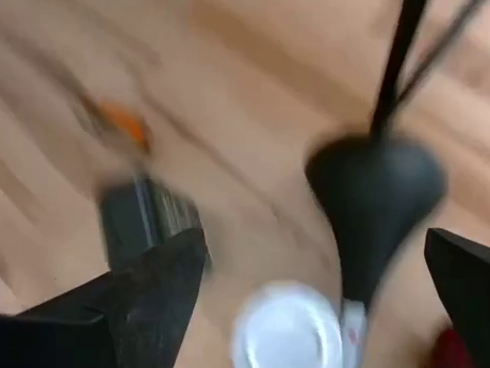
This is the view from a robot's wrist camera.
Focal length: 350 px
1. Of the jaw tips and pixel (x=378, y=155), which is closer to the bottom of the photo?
The jaw tips are closer to the bottom edge than pixel (x=378, y=155).
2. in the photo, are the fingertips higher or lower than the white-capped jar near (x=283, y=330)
In the photo, the fingertips appear higher than the white-capped jar near (x=283, y=330).
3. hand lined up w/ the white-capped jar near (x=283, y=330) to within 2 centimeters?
no
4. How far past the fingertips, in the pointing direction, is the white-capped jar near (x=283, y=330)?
Around 0.4 inches forward.
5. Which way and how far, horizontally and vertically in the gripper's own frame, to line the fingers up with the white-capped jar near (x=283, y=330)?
Go 0.4 inches left and 1.8 inches down.
